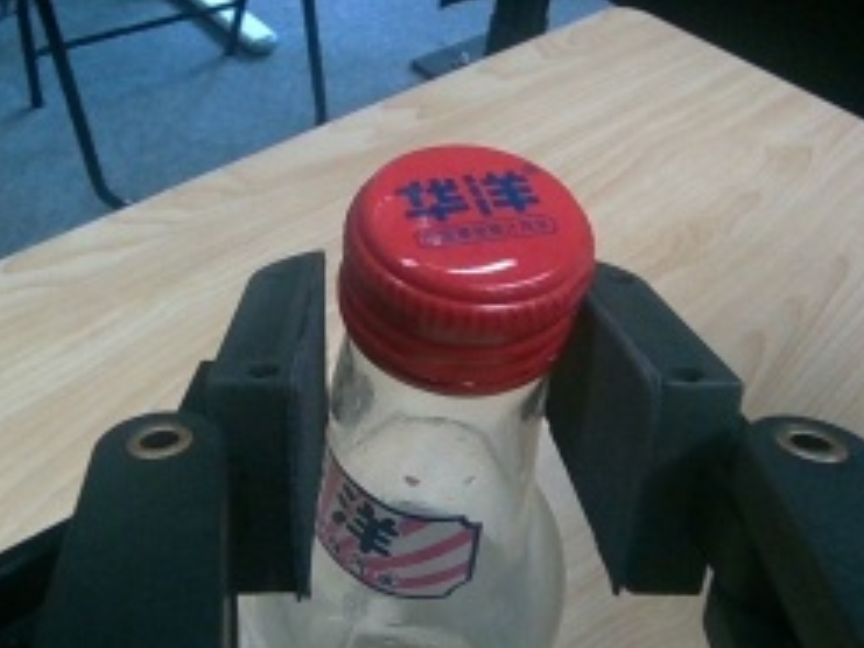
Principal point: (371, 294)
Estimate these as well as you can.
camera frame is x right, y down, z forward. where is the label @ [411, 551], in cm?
(0.5, 3.3, 9.7)
